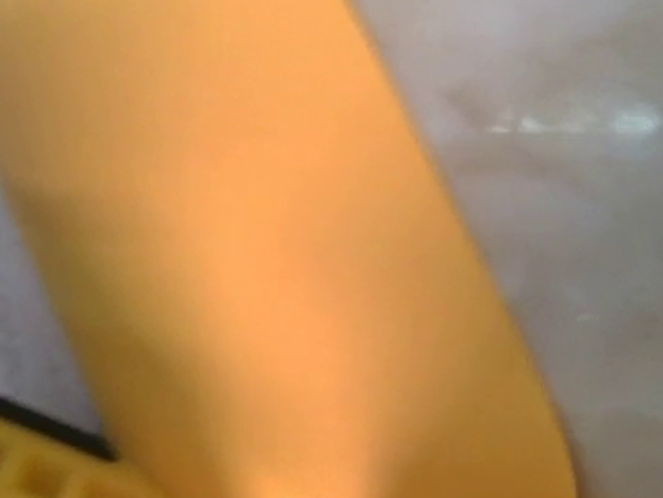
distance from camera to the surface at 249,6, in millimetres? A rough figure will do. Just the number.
90

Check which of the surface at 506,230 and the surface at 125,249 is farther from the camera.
surface at 125,249

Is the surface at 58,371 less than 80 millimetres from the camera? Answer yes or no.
no

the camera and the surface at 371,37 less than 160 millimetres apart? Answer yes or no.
yes

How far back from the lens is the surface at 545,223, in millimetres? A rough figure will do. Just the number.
69

